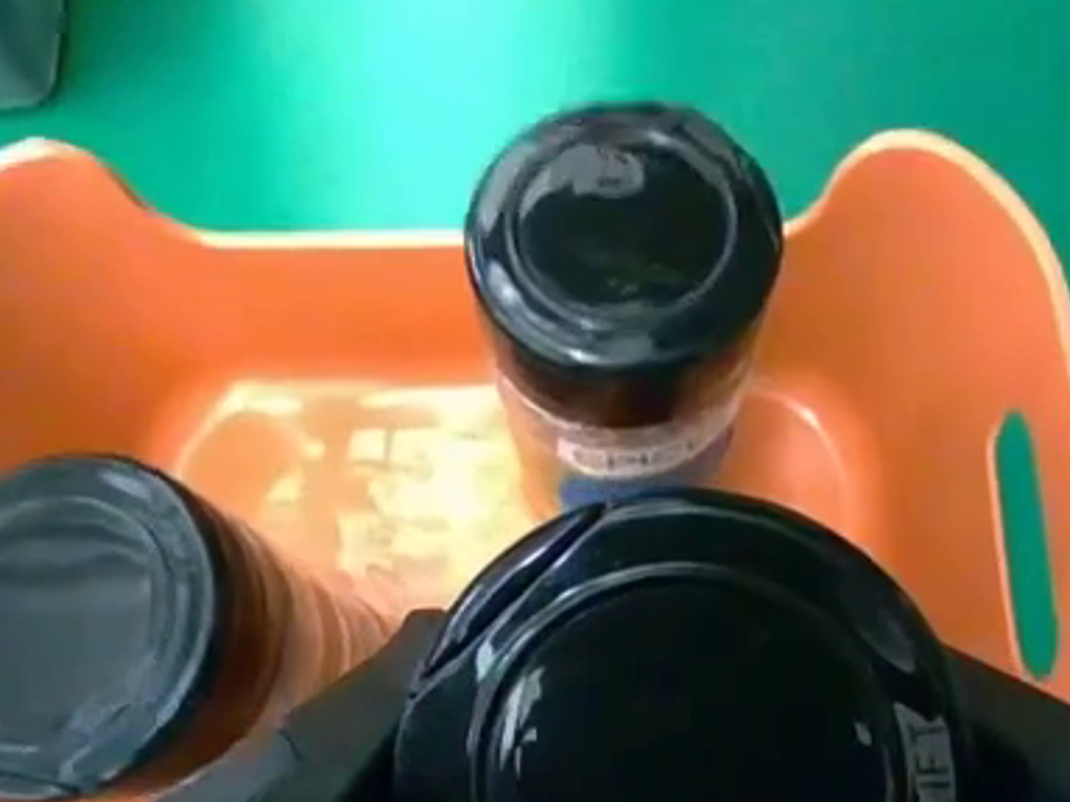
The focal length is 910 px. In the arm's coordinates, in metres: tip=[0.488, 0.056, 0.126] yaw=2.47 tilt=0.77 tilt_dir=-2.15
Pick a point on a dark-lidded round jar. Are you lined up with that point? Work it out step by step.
Dark-lidded round jar: at (677, 781)
Spot straight below the gripper: (650, 657)
Gap right in the image: about 0.001 m
Gap up in the image: about -0.019 m
Image right, in the arm's axes = (cos(yaw), sin(yaw)) = (cos(2.47), sin(2.47)) = (-0.783, 0.622)
Image up, in the arm's axes = (-sin(yaw), cos(yaw)) = (-0.622, -0.783)
Move = gap right * image right + gap up * image up = 0.001 * (-0.783, 0.622) + (-0.019) * (-0.622, -0.783) = (0.011, 0.015) m
Goal = tip + move = (0.488, 0.056) + (0.011, 0.015) = (0.499, 0.071) m
Length of the move = sqrt(0.011^2 + 0.015^2) = 0.019 m
Lined up (within 0.02 m)? 0.019 < 0.02, so yes
